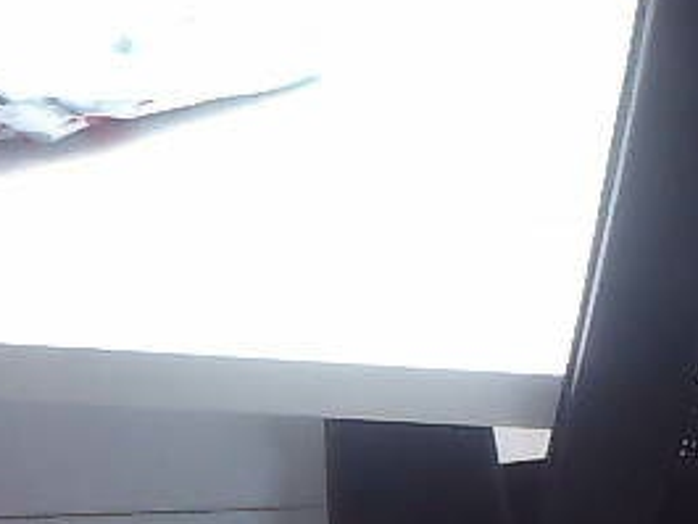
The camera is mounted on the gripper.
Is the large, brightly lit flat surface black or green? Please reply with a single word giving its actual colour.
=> White
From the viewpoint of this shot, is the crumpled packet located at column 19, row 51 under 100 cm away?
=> yep
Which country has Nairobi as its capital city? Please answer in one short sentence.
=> Nairobi is the capital city of Kenya.
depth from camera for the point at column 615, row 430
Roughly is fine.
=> Depth: 36 cm.
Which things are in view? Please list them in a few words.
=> White surface, crumpled item, dark object
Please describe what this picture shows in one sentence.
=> The picture shows an overexposed white surface with a grey front edge, a partly visible crumpled item at the upper left, and a dark object along the right side.
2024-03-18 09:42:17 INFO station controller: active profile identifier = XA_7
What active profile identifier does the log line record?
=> The identifier is XA_7
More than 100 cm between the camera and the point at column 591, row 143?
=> nope
